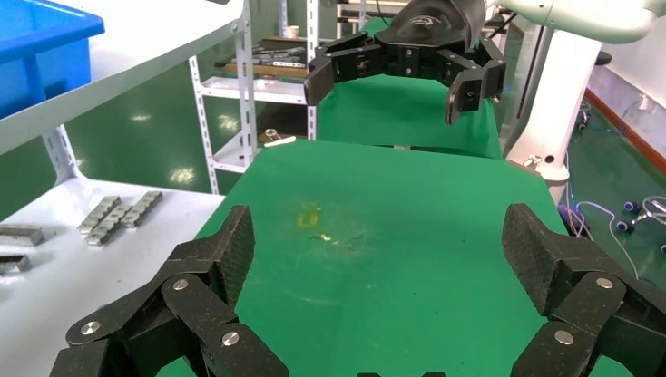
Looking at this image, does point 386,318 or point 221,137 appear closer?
point 386,318

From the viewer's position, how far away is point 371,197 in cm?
72.0

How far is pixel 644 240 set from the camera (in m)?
1.968

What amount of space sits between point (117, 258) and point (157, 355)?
732mm

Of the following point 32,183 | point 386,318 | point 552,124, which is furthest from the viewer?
point 32,183

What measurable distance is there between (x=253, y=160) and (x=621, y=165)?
9.114 ft

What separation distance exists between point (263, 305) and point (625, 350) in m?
0.454

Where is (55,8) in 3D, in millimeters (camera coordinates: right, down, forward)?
(-257, -168, 376)

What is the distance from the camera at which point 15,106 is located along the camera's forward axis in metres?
0.328

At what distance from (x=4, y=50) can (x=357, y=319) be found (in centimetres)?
42.3

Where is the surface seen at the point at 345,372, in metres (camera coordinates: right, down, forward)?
(0.014, 0.203, 0.430)

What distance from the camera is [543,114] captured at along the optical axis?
1.605 meters

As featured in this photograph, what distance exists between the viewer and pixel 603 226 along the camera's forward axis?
205.4cm

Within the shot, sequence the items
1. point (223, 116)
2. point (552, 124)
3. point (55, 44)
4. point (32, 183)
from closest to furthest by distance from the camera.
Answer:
point (55, 44)
point (552, 124)
point (32, 183)
point (223, 116)

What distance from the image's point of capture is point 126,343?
0.316 ft

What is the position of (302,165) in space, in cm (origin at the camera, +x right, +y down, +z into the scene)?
(-6.1, -4.7, 81.1)

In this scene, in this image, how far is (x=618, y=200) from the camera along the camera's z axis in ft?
7.347

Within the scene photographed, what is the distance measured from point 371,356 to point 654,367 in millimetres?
385

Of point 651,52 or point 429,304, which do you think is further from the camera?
point 651,52

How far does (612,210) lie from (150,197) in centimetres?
236.6

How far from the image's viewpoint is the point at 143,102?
3.185m

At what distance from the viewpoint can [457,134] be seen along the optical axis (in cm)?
137.9

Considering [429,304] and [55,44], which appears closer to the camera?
[55,44]
